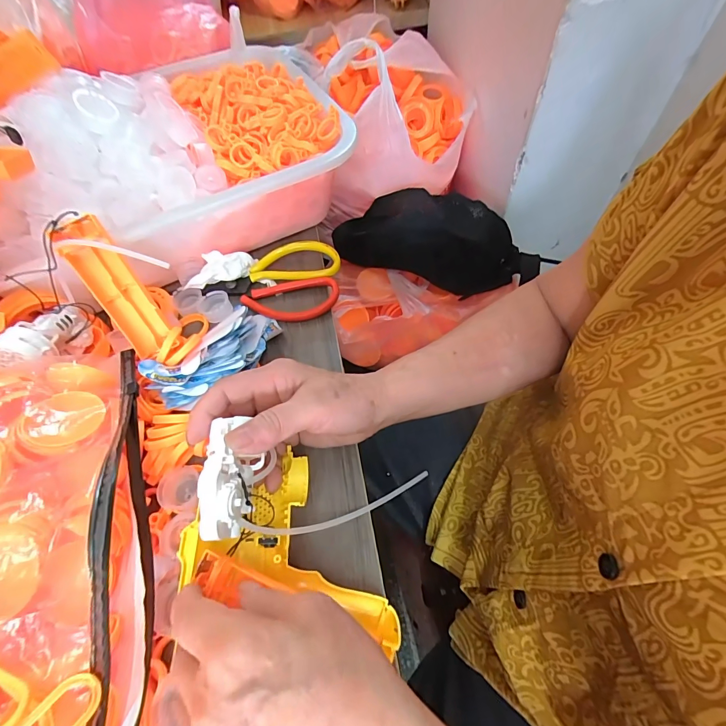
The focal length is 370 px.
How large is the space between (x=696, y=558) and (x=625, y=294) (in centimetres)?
13.5

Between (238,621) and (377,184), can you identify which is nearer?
(238,621)

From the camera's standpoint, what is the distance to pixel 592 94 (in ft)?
1.413

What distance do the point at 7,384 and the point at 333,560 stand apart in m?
0.239

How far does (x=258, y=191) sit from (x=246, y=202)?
0.016 metres

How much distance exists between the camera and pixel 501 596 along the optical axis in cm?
28.3

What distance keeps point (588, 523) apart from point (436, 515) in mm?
188

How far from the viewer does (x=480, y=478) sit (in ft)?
1.202

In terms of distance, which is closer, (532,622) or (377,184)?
(532,622)

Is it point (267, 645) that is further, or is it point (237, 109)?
point (237, 109)

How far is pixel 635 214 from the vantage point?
0.217m

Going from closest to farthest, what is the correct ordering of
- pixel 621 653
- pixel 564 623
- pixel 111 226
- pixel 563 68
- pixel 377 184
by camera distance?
pixel 621 653 < pixel 564 623 < pixel 111 226 < pixel 563 68 < pixel 377 184

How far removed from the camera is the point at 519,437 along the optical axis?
0.329m

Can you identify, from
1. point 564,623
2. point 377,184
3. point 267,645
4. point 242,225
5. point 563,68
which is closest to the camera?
point 267,645

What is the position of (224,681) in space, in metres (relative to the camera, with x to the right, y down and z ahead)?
(-0.051, 0.116, 0.136)

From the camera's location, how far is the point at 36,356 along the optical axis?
0.261 m

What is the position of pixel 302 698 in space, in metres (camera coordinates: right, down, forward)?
(-0.022, 0.121, 0.135)

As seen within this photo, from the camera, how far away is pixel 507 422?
38.6 cm

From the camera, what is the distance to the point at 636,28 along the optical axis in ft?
1.255

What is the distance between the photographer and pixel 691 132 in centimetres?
18.8

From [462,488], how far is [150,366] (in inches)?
12.11

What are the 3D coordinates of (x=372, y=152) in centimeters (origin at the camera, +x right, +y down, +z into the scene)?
(1.3, -29.3, 51.8)

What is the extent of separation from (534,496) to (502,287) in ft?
1.090
